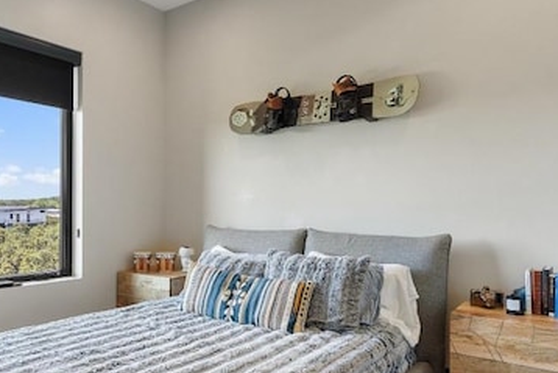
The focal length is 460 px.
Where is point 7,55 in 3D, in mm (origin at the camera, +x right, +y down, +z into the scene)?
(-1889, -913, 2985)

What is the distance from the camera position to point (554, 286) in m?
2.48

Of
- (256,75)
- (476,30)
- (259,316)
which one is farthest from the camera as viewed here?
(256,75)

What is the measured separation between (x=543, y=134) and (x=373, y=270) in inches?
45.8

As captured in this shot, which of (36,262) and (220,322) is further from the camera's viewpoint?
(36,262)

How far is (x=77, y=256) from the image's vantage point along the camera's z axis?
11.1 feet

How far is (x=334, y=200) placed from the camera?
3.30m

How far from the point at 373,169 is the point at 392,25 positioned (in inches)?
36.2

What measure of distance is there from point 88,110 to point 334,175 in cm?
195

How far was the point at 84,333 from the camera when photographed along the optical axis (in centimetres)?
204

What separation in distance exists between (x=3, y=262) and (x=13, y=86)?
1255 mm

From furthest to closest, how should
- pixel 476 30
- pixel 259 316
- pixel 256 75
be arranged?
pixel 256 75, pixel 476 30, pixel 259 316

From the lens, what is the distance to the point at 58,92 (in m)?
3.31

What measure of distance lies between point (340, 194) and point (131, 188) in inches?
69.1

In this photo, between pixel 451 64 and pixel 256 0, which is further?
pixel 256 0

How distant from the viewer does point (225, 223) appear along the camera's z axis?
3756 millimetres

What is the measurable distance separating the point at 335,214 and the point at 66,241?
6.81 feet

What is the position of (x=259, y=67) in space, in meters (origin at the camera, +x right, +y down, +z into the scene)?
(-0.18, -0.92, 3.68)

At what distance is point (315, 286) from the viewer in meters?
2.48

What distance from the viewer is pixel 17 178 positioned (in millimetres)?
3120

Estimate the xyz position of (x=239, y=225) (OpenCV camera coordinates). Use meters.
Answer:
(-0.34, 0.32, 3.67)

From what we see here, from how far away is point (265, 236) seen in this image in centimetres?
325

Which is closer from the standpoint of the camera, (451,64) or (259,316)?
(259,316)
